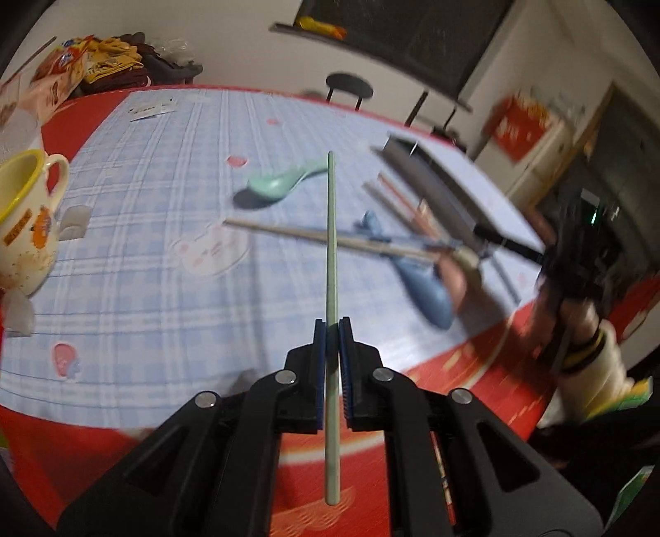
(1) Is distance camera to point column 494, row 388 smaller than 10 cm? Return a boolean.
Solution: False
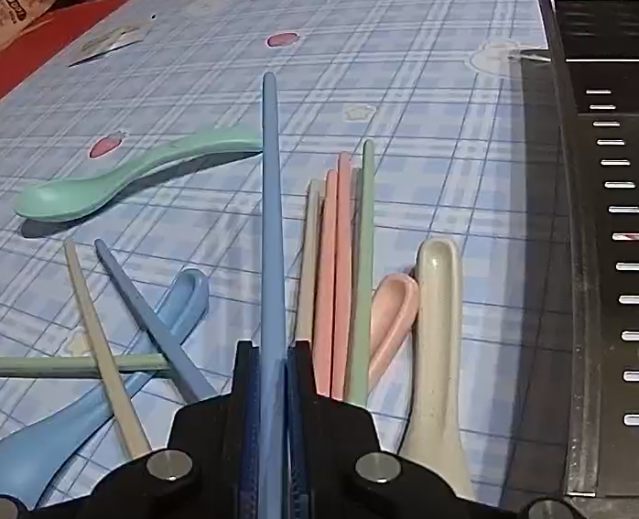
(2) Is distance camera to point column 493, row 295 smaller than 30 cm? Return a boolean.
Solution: True
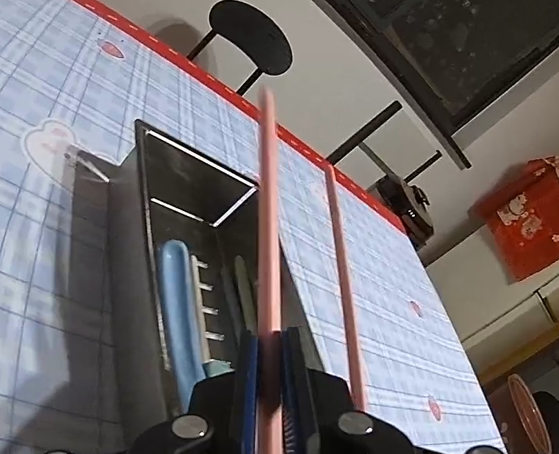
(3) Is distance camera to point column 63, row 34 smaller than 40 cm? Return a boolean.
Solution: True
